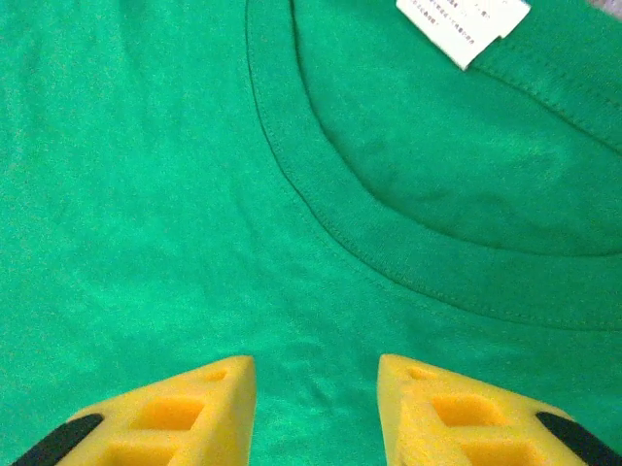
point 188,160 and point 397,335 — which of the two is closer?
point 397,335

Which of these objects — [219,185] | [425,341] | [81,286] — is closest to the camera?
[425,341]

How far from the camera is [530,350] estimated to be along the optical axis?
0.353ft

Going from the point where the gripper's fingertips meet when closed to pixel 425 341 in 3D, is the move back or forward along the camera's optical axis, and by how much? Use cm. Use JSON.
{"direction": "forward", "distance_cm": 2.6}

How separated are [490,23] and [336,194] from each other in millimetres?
66

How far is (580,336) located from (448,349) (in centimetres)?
3.5

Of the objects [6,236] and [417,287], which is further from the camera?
[6,236]

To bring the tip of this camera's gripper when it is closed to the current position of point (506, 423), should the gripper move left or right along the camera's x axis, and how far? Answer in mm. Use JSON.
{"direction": "right", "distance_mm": 31}

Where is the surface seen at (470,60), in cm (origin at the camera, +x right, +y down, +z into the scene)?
(4.5, -4.9, 10.9)

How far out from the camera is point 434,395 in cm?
6.9

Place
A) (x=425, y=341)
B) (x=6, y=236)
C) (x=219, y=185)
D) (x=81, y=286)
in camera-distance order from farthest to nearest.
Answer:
(x=6, y=236) → (x=81, y=286) → (x=219, y=185) → (x=425, y=341)

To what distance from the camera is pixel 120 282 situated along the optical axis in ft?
0.593

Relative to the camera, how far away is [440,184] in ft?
0.369

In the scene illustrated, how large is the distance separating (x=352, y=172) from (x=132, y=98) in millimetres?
112

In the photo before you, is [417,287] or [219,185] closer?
[417,287]

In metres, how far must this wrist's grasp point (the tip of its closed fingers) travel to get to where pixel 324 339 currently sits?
0.041

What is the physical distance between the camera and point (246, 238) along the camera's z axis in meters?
0.146

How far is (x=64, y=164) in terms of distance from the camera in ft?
0.641

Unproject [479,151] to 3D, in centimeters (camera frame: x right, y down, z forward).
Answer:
(4.7, -2.2, 10.7)

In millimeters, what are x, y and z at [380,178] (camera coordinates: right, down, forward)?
(21, -16, 121)

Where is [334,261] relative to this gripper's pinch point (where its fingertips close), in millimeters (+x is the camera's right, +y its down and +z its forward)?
(6, -24, 37)

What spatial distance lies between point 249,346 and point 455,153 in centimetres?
10.3

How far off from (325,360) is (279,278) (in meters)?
0.034

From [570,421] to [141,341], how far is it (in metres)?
0.169

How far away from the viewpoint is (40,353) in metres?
0.215

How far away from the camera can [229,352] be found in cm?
15.4

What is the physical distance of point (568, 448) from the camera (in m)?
0.054
